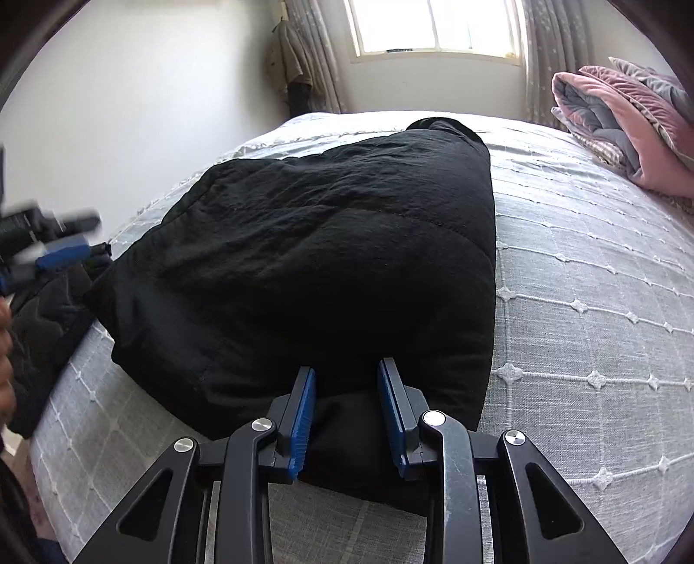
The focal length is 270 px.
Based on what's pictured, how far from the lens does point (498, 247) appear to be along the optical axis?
0.238 metres

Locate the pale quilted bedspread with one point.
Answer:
[585, 303]

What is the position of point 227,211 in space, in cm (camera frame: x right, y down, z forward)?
(-10.5, -8.1, 20.5)

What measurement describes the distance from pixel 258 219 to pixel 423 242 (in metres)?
0.120

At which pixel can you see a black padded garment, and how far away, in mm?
(303, 242), 144 mm

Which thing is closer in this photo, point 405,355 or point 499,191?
point 405,355

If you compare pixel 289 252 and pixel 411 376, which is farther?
pixel 289 252

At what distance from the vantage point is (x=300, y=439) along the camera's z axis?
0.268ft

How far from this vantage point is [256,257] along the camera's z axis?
15.6 cm

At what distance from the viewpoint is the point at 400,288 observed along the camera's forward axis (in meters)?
0.123

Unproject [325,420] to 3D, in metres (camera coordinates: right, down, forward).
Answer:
(-0.011, 0.054, 0.118)

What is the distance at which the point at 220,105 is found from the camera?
121.8cm

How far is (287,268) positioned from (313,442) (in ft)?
0.286

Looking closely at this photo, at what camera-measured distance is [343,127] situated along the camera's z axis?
0.853m

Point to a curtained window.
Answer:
[433, 26]

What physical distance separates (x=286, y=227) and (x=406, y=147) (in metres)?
0.128

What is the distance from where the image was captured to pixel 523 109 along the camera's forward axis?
1.317m

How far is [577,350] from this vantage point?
0.145 meters

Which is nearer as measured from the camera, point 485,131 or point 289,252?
point 289,252

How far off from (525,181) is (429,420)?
0.473 m
